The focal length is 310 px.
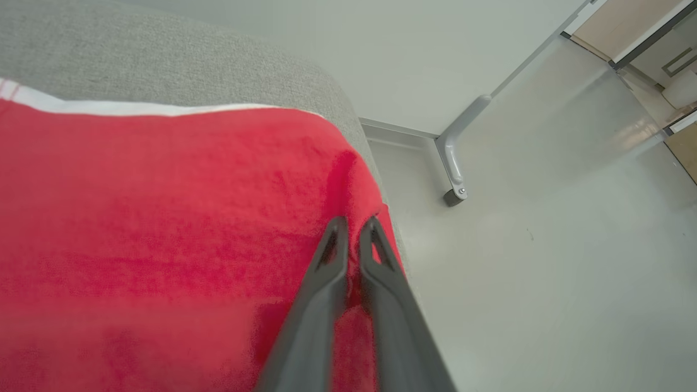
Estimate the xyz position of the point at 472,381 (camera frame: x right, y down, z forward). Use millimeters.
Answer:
(264, 396, 654)

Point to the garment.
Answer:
[128,226]

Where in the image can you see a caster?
[452,198]

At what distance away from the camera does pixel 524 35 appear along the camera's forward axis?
611 millimetres

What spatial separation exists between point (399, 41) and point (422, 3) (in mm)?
75

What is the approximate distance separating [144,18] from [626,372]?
49.95 inches

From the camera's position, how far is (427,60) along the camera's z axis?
63.1cm

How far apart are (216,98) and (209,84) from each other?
0.047 feet

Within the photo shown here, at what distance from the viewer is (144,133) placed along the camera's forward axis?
0.157 m

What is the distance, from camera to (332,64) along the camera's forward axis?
1.967 ft

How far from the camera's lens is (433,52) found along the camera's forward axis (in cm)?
61.2

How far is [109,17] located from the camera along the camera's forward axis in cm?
21.8

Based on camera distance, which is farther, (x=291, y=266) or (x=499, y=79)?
(x=499, y=79)

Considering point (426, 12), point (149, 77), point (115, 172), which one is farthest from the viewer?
point (426, 12)

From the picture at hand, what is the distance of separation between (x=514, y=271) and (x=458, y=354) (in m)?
0.336

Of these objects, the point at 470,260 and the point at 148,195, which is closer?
the point at 148,195

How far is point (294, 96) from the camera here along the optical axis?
0.270m

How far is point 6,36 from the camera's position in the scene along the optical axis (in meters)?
0.168

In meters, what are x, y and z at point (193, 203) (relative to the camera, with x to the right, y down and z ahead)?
(-0.073, 0.004, 0.144)
